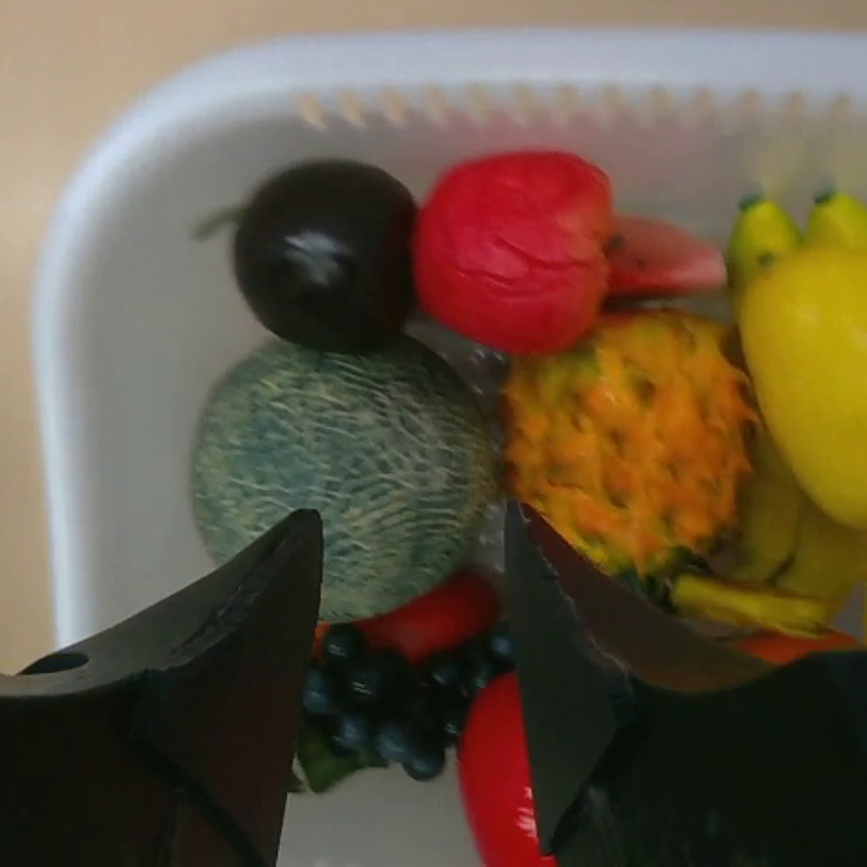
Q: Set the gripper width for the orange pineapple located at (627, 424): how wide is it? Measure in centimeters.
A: I'd estimate 9.2 cm.
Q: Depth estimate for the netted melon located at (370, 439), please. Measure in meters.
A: 0.245 m.
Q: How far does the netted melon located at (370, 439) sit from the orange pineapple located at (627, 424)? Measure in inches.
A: 3.4 in
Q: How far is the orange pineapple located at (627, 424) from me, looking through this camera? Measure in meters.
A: Its depth is about 0.251 m.
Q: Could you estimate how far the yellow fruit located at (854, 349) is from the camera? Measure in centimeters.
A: Its depth is about 23.3 cm.
